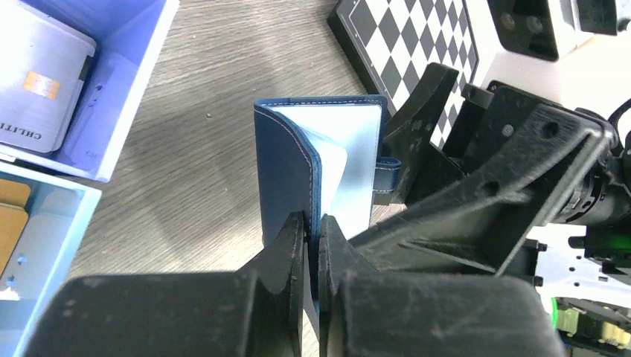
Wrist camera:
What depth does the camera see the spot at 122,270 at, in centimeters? 18.1 cm
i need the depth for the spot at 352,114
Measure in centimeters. 16.0 cm
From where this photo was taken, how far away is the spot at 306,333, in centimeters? 30.1 cm
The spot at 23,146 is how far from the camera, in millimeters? 133 mm
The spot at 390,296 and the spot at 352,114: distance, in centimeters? 13.6 cm
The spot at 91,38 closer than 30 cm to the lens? yes
